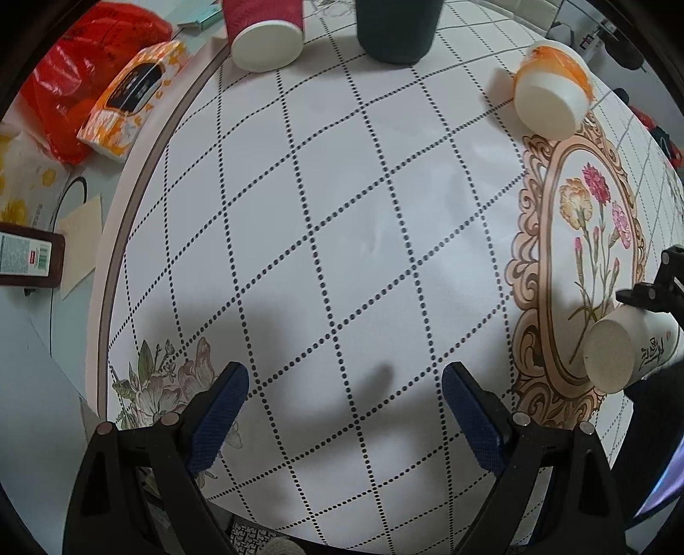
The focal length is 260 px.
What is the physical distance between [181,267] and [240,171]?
12.6 cm

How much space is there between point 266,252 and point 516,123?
0.352m

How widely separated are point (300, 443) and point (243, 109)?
1.305ft

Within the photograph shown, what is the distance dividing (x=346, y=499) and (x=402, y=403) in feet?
0.477

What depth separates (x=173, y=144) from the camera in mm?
259

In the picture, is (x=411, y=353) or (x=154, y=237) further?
(x=154, y=237)

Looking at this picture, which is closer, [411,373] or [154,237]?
[411,373]

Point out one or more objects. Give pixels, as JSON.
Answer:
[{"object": "dark cup", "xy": [399, 30]}, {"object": "red cup", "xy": [267, 36]}, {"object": "orange cup", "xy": [551, 92]}]

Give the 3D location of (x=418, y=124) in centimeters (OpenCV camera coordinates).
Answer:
(8.2, -18.2, 24.1)

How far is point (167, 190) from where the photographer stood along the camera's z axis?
25.7cm

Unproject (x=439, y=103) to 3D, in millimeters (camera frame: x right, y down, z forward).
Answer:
(114, -223, 241)

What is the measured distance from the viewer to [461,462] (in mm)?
225

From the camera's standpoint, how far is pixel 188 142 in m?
0.257

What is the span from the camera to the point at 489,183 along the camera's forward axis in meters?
0.235

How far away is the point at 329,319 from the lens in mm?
240

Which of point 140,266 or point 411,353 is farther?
point 140,266

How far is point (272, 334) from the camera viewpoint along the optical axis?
0.243m

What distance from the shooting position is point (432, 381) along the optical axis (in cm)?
23.2
